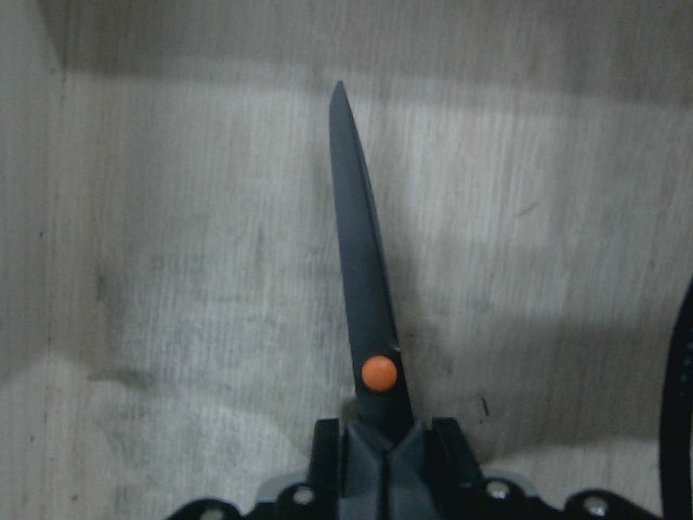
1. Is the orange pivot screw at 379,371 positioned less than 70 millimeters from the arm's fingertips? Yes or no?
yes
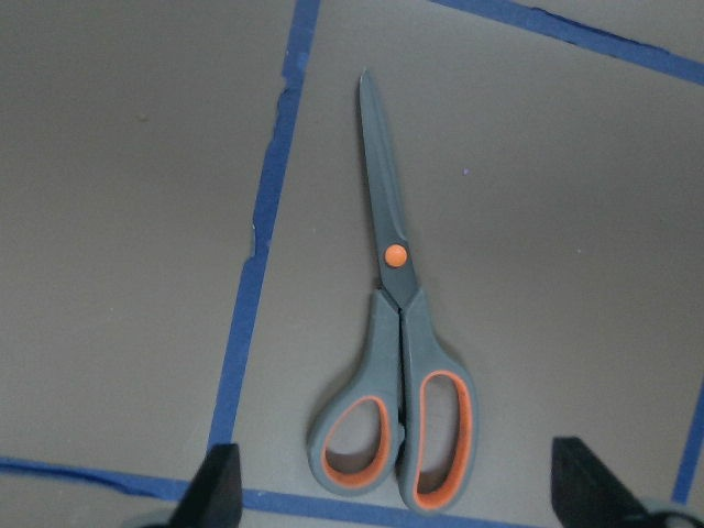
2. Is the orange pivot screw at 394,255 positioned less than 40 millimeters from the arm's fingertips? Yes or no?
no
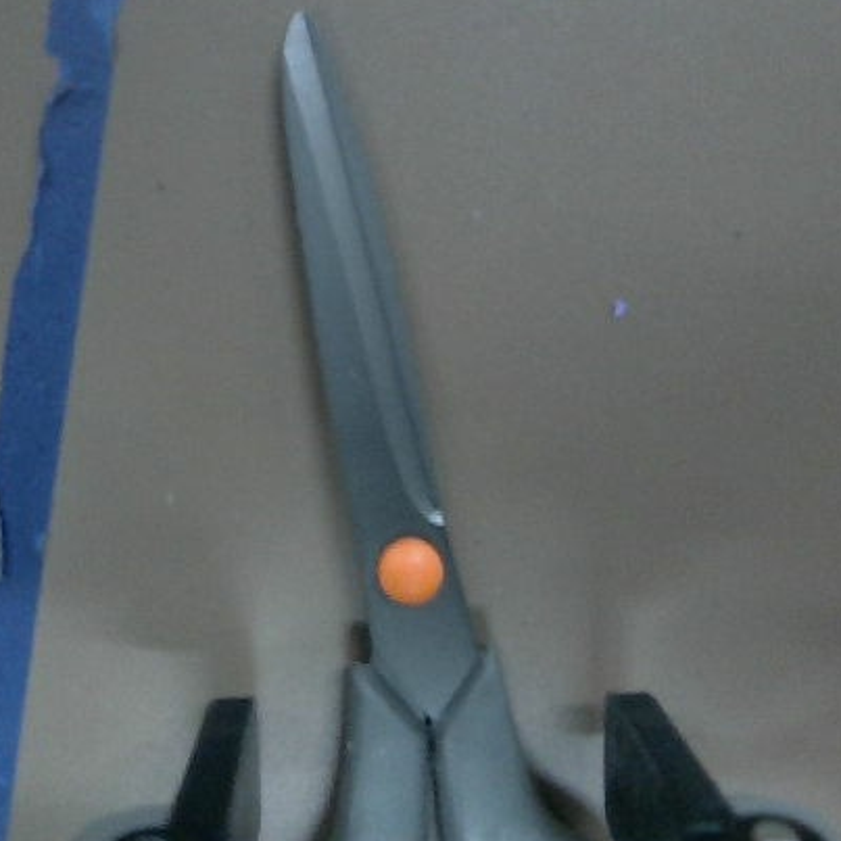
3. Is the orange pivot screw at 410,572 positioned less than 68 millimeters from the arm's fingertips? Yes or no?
yes
